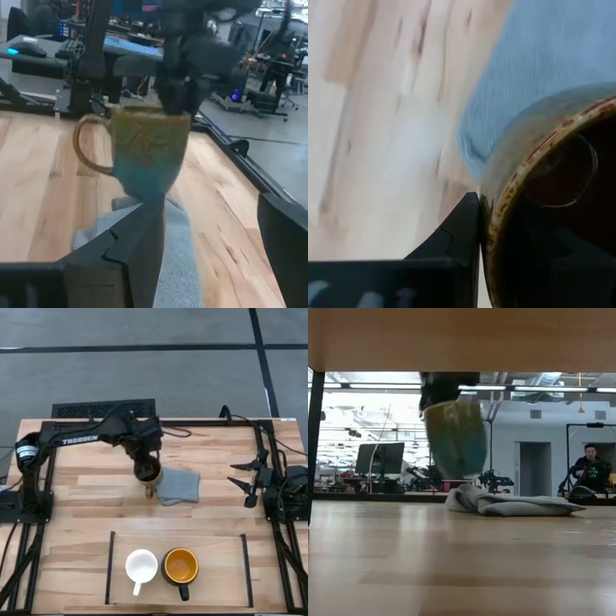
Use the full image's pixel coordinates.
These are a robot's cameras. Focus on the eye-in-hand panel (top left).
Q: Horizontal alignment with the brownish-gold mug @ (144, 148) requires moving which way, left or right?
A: left
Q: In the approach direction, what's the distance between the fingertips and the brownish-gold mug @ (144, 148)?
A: ~21.9 centimeters
